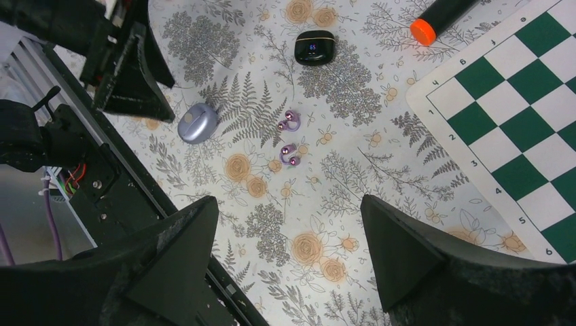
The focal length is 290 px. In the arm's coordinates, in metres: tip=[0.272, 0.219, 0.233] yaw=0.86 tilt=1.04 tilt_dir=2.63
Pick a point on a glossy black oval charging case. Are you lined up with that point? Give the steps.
Glossy black oval charging case: at (314, 47)
Going straight down, the gripper lands at: (350, 203)
Offset right in the picture ~ -0.036 m
Offset up in the picture ~ 0.198 m
Picture right, in the arm's axes = (cos(yaw), sin(yaw)) = (cos(0.86), sin(0.86)) = (0.652, 0.758)
Picture up, in the arm's axes = (-sin(yaw), cos(yaw)) = (-0.758, 0.652)
Move = offset right * picture right + offset up * picture up = -0.036 * (0.652, 0.758) + 0.198 * (-0.758, 0.652) = (-0.174, 0.102) m
Target = tip + move = (0.272, 0.219) + (-0.174, 0.102) = (0.098, 0.321) m
Length of the move = sqrt((-0.174)**2 + 0.102**2) = 0.202 m
Lined up (within 0.02 m)? 0.202 >= 0.02, so no
